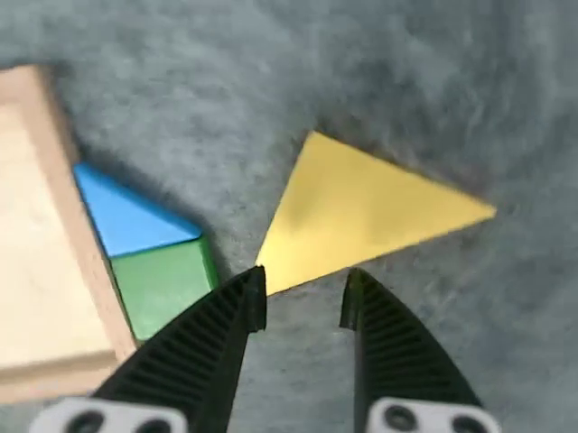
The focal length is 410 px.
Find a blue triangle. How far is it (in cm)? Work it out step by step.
Position in the image: (131, 225)
Edges: (107, 253), (139, 196)
Size in pixels = sqrt((139 - 107)^2 + (253 - 196)^2) = 65 px
Real size: about 2.5 cm
Depth = focal length * real size / size in pixels = 410 * 2.5 / 65 = 15.8 cm
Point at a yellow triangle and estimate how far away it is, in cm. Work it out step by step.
Position in the image: (349, 209)
Edges: (344, 144), (382, 253)
Size in pixels = sqrt((382 - 344)^2 + (253 - 144)^2) = 115 px
Real size: about 4.2 cm
Depth = focal length * real size / size in pixels = 410 * 4.2 / 115 = 15.0 cm
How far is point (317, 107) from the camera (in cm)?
14.0
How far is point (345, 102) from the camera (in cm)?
13.8
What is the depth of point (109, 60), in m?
0.138
